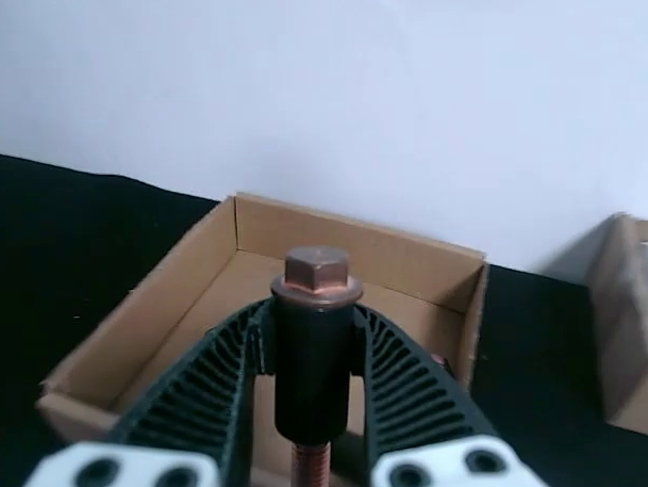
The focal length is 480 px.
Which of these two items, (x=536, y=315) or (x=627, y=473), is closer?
(x=627, y=473)

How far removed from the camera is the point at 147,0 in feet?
0.989

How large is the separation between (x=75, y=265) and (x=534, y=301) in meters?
0.292

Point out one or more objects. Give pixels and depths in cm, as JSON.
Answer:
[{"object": "black sleeve", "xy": [310, 368], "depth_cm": 11.9}, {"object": "copper bolt", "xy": [316, 274], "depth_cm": 11.6}, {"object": "open cardboard box", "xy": [181, 304], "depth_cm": 26.1}]

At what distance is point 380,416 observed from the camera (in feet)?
0.290

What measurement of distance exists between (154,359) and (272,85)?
0.581 ft

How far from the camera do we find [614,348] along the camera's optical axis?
240 millimetres

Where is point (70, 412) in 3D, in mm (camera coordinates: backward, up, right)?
(-186, -64, -96)

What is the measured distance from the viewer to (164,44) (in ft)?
1.033

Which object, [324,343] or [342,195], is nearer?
[324,343]

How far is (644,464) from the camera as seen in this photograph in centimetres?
21.4

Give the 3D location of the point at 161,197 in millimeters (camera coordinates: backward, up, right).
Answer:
(-379, 36, -127)

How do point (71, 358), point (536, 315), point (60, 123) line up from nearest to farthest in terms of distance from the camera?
1. point (71, 358)
2. point (536, 315)
3. point (60, 123)

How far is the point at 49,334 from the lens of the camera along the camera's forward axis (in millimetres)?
270

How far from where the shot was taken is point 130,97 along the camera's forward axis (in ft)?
1.144

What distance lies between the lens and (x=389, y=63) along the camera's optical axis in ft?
0.894

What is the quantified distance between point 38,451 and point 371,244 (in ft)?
0.626

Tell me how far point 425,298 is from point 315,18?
0.175 metres
